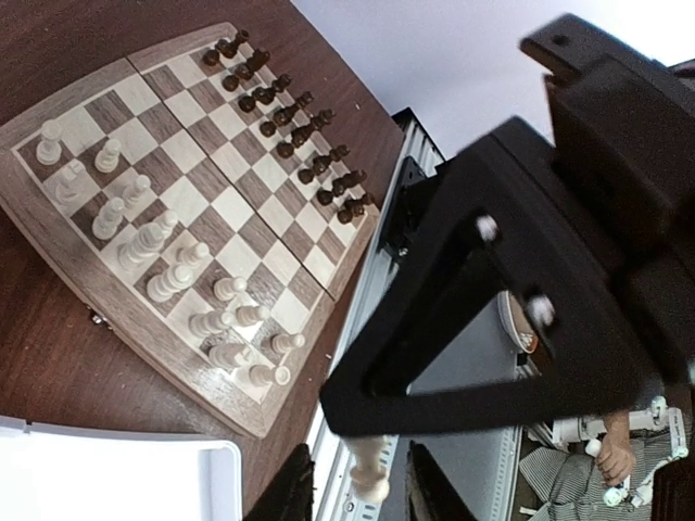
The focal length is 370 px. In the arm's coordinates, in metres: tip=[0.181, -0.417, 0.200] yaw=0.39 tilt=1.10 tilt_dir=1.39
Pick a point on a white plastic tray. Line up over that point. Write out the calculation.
White plastic tray: pixel (102, 483)
Where the gripper would land: (361, 460)
Error right in the image ≈ -0.041 m
Error up in the image ≈ -0.046 m
Image right, in the arm's axes = (cos(yaw), sin(yaw)) = (cos(0.39), sin(0.39)) = (0.925, 0.380)
Image up, in the arm's axes = (-sin(yaw), cos(yaw)) = (-0.380, 0.925)
Move = error right * image right + error up * image up = -0.041 * (0.925, 0.380) + (-0.046) * (-0.380, 0.925) = (-0.020, -0.058) m
New position = tip + move = (0.181, -0.417) + (-0.020, -0.058) = (0.161, -0.475) m
Distance to move = sqrt((-0.020)^2 + (-0.058)^2) = 0.061 m
Lined up already (within 0.02 m)? 0.061 >= 0.02, so no
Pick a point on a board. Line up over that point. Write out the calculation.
Board: pixel (237, 195)
Where the gripper would land: (361, 460)
Error right in the image ≈ 0.021 m, ignoring height (the point only appears left of the landing spot because of the viewpoint)
Error up in the image ≈ 0.180 m
Image right, in the arm's axes = (cos(yaw), sin(yaw)) = (cos(0.39), sin(0.39)) = (0.925, 0.380)
Image up, in the arm's axes = (-sin(yaw), cos(yaw)) = (-0.380, 0.925)
Move = error right * image right + error up * image up = 0.021 * (0.925, 0.380) + 0.180 * (-0.380, 0.925) = (-0.049, 0.174) m
New position = tip + move = (0.181, -0.417) + (-0.049, 0.174) = (0.132, -0.243) m
Distance to move = sqrt((-0.049)^2 + 0.174^2) = 0.181 m
Lined up already (within 0.02 m)? 0.181 >= 0.02, so no
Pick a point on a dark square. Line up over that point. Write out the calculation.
Dark square: pixel (106, 109)
Where the gripper would land: (361, 460)
Error right in the image ≈ -0.105 m
Error up in the image ≈ 0.200 m
Image right, in the arm's axes = (cos(yaw), sin(yaw)) = (cos(0.39), sin(0.39)) = (0.925, 0.380)
Image up, in the arm's axes = (-sin(yaw), cos(yaw)) = (-0.380, 0.925)
Move = error right * image right + error up * image up = -0.105 * (0.925, 0.380) + 0.200 * (-0.380, 0.925) = (-0.173, 0.145) m
New position = tip + move = (0.181, -0.417) + (-0.173, 0.145) = (0.008, -0.272) m
Distance to move = sqrt((-0.173)^2 + 0.145^2) = 0.226 m
Lined up already (within 0.02 m)? 0.226 >= 0.02, so no
